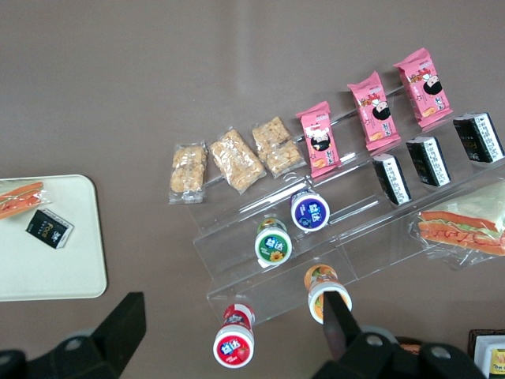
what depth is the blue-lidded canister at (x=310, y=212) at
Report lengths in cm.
44.3 cm
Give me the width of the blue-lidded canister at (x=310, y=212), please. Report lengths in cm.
5.5 cm
